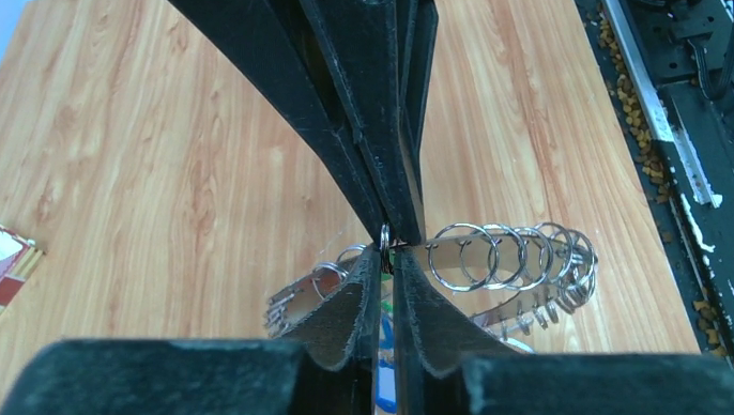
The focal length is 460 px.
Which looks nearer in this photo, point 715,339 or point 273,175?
point 715,339

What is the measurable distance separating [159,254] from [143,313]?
5.4cm

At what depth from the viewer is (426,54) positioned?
0.148m

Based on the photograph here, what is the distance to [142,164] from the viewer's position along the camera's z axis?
480 mm

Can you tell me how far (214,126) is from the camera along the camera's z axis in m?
0.475

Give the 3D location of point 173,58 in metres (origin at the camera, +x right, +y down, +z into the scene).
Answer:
(-0.221, -0.172, 0.540)

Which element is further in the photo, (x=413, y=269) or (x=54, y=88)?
(x=54, y=88)

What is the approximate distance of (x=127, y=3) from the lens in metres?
0.617

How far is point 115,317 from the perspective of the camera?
409 mm

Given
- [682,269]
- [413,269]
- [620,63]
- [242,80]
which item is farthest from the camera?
[242,80]

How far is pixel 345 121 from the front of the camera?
0.116 m

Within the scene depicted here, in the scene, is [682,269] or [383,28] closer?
[383,28]

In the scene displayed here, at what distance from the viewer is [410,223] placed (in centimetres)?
13.4

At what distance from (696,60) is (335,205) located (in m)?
0.316

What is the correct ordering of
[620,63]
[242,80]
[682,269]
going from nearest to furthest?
[682,269] → [620,63] → [242,80]

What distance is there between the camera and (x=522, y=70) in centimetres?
40.1

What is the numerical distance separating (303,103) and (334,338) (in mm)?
57

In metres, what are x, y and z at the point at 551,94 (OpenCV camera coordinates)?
(0.157, -0.096, 0.382)

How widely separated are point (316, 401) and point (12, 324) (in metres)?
0.521

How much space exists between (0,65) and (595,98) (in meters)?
0.728

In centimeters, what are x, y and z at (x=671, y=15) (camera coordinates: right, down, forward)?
(26.0, -16.4, 37.5)

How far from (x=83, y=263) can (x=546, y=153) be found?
1.398 ft

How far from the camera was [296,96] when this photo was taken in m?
0.109
